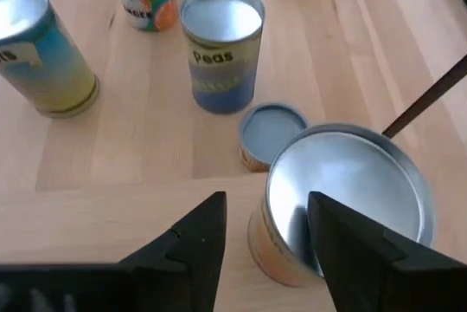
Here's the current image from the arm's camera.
Input: Measure how far the can at pixel (16, 34) is from the gripper's fingertips.
Output: 222 mm.
